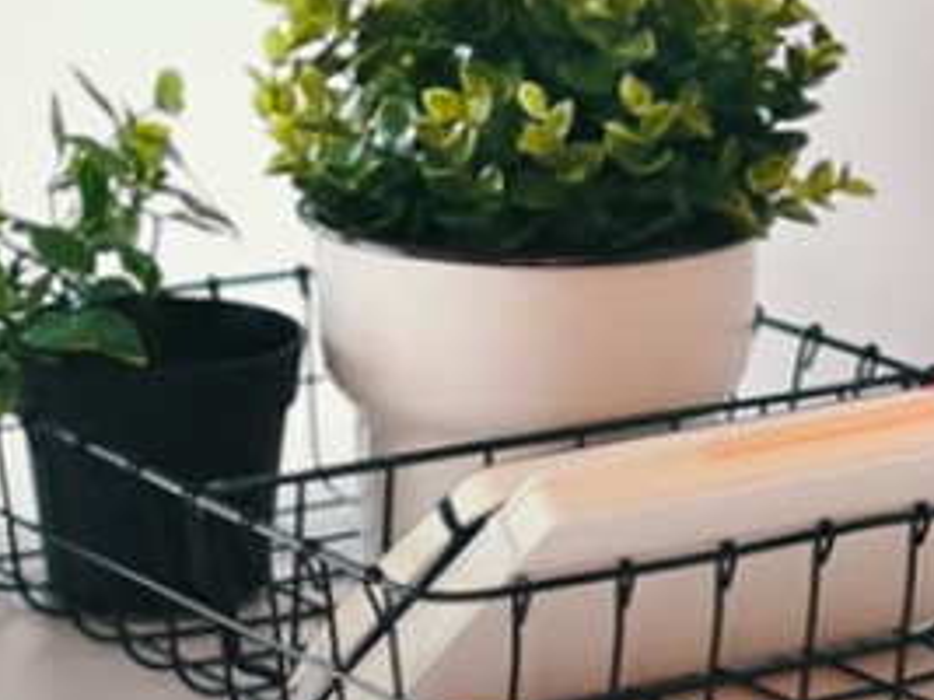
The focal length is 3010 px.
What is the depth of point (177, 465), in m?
0.865
